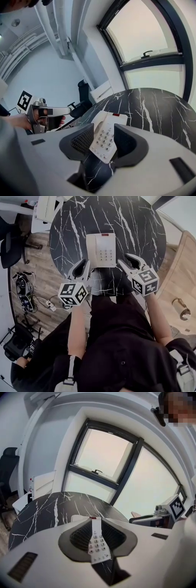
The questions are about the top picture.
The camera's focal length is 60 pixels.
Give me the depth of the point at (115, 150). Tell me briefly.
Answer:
Seen from the camera, the point at (115, 150) lies at a depth of 14.9 cm.
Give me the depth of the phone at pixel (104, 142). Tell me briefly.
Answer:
Seen from the camera, the phone at pixel (104, 142) lies at a depth of 18.2 cm.
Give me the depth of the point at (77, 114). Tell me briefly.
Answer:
Seen from the camera, the point at (77, 114) lies at a depth of 120.8 cm.
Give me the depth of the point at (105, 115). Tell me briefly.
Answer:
Seen from the camera, the point at (105, 115) lies at a depth of 27.1 cm.
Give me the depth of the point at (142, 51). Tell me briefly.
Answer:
Seen from the camera, the point at (142, 51) lies at a depth of 42.7 cm.
